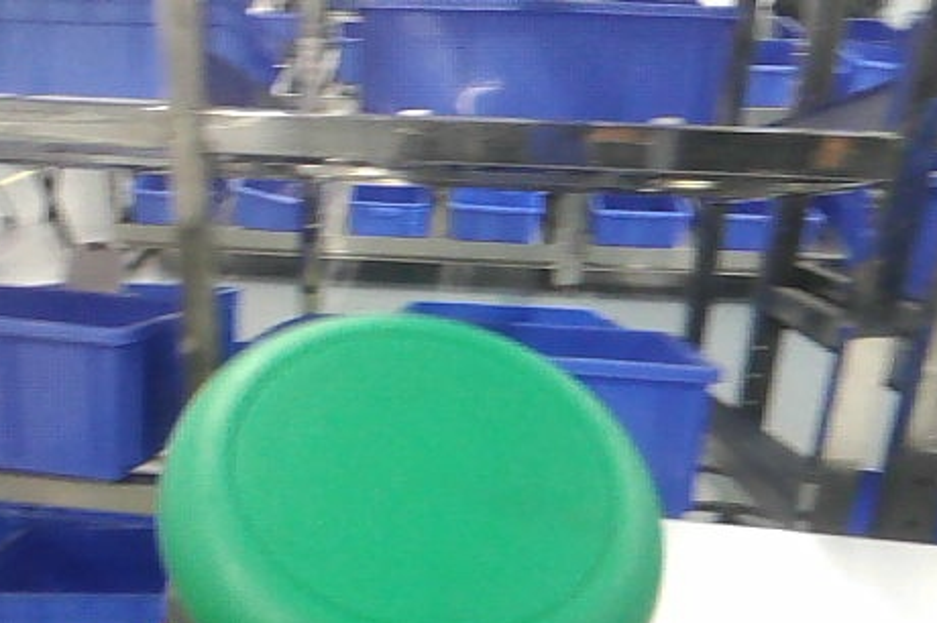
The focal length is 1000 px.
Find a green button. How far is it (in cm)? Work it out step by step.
Position in the image: (410, 534)
Edge pixels: (159, 530), (658, 530)
Span in pixels = 658 - 159 = 499 px
Real span ≈ 4.0 cm
Distance from the camera = focal length · real span / span in pixels = 1000 · 4.0 / 499 = 8.0 cm
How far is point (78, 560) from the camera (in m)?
1.71
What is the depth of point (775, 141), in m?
0.89
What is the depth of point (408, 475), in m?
0.08
